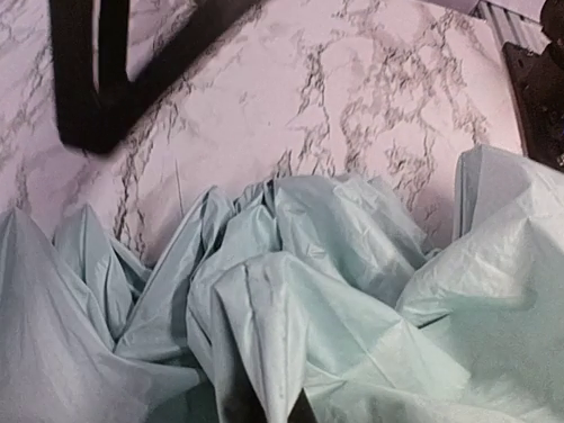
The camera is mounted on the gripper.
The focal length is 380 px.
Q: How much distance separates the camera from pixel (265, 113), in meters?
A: 0.306
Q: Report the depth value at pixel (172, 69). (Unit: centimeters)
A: 7.8
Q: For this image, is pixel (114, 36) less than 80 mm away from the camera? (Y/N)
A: N
